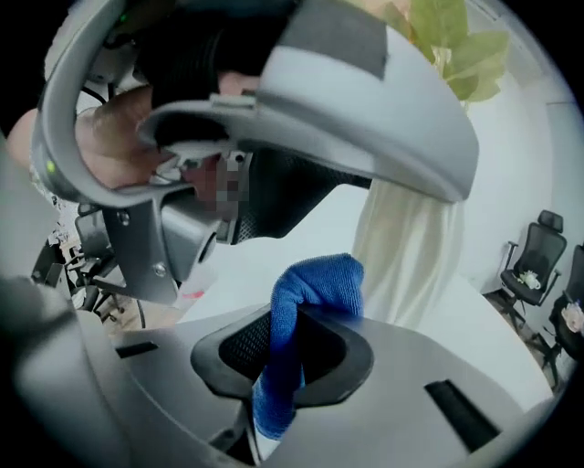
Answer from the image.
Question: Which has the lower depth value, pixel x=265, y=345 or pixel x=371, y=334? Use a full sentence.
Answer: Of pixel x=265, y=345 and pixel x=371, y=334, nearest the camera position is pixel x=371, y=334.

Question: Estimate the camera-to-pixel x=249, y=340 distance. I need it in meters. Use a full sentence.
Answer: In this image, the depth of pixel x=249, y=340 is roughly 0.056 m.

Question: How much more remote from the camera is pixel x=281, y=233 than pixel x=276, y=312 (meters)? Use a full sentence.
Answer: Pixel x=281, y=233 sits deeper in the scene than pixel x=276, y=312, by 0.046 m.

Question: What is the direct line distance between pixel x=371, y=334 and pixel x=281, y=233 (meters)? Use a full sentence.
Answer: Taking depth into account, pixel x=371, y=334 and pixel x=281, y=233 are 0.092 m apart.

